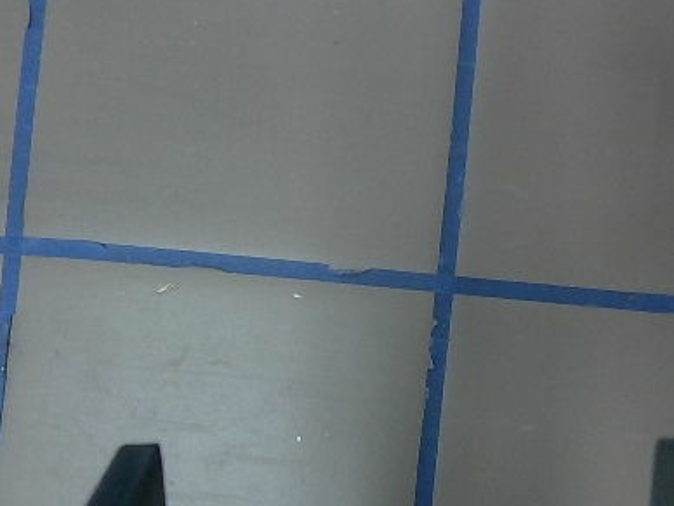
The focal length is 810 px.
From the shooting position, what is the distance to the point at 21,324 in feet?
1.476

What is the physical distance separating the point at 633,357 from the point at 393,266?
137 millimetres

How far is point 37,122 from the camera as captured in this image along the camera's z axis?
454 mm

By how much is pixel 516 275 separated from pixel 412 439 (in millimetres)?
105

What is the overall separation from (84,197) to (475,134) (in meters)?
0.217

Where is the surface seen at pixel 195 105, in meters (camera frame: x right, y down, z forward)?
(-0.078, -0.081, 0.449)

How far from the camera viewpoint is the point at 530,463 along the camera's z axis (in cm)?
43.3

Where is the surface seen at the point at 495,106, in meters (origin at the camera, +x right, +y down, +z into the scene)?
(0.086, -0.079, 0.441)

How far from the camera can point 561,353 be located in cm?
43.4

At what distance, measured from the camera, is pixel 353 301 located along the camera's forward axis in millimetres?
441

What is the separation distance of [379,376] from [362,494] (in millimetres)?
64

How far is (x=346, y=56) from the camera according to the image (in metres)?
0.446

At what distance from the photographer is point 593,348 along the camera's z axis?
17.07 inches

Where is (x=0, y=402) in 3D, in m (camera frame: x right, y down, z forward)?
(-0.185, 0.082, 0.449)

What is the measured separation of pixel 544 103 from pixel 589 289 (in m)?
0.103

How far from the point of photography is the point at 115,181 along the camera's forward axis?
1.477ft

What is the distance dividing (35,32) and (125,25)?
5.1 centimetres

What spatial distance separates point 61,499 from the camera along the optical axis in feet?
1.460
